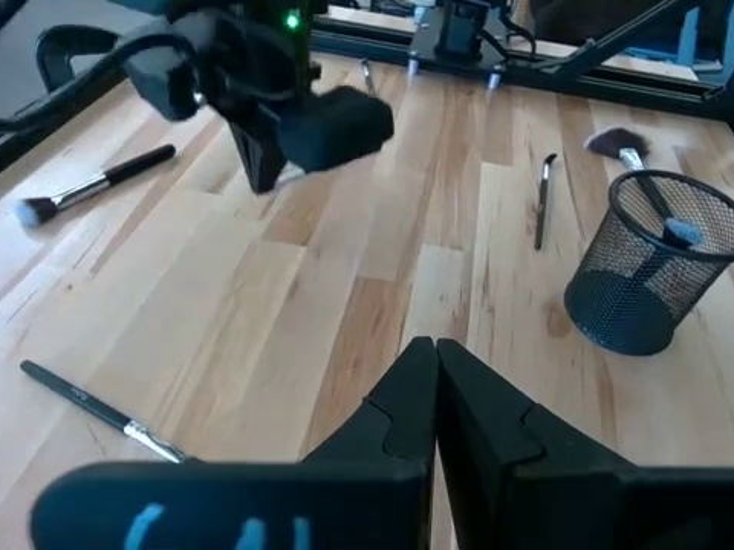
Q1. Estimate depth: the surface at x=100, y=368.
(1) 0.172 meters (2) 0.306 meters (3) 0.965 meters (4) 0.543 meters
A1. (2) 0.306 meters

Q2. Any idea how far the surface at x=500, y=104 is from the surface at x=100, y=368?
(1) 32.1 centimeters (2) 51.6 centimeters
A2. (2) 51.6 centimeters

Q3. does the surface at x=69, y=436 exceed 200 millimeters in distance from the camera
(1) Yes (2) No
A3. (1) Yes

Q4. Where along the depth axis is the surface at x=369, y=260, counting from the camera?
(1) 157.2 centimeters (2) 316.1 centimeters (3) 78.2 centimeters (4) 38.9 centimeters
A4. (4) 38.9 centimeters

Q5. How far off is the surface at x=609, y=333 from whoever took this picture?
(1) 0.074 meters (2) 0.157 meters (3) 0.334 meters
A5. (3) 0.334 meters

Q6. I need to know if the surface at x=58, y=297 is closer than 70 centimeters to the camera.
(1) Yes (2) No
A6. (1) Yes

